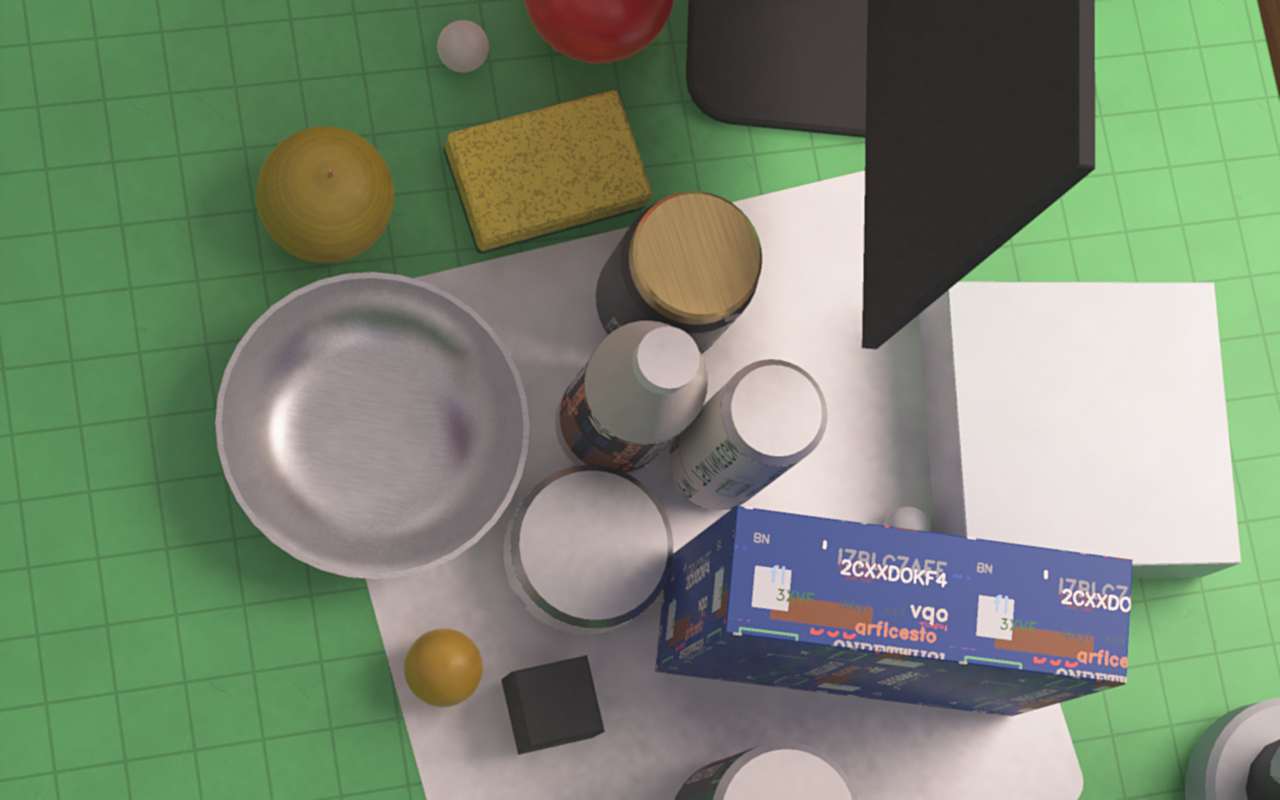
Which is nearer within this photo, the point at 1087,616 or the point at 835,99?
the point at 1087,616

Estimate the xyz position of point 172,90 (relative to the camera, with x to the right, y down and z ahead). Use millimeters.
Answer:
(-247, -164, 1346)

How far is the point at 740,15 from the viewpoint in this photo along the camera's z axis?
1407 millimetres

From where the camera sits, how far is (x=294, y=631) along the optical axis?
1.298 metres

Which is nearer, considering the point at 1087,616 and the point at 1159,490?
the point at 1087,616

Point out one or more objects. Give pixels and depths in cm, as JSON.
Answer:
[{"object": "block", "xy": [552, 704], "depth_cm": 127.5}, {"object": "box", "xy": [893, 614], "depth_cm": 118.9}]

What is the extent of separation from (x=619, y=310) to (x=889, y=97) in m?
0.176

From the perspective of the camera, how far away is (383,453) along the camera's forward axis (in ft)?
4.336

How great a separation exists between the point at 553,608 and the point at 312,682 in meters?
0.128

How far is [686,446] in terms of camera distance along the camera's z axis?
1307 millimetres

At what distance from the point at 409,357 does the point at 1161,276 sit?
42.9cm

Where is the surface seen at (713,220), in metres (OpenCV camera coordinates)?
(0.037, -0.090, 1.283)

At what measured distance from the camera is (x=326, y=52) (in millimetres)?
1367

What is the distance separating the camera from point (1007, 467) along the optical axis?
4.378 feet

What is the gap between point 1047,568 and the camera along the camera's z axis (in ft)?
3.965

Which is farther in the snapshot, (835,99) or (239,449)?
(835,99)

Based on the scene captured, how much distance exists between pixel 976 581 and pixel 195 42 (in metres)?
0.506

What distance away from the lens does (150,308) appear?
131.9cm
